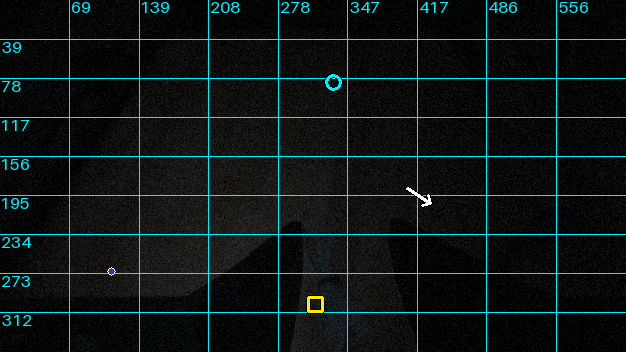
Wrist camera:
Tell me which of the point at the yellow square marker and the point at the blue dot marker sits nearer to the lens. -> the point at the yellow square marker
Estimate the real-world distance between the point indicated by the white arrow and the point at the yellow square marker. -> about 145 mm
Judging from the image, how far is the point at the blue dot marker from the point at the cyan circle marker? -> about 338 mm
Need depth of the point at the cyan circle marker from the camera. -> about 424 mm
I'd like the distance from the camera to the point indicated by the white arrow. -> about 308 mm
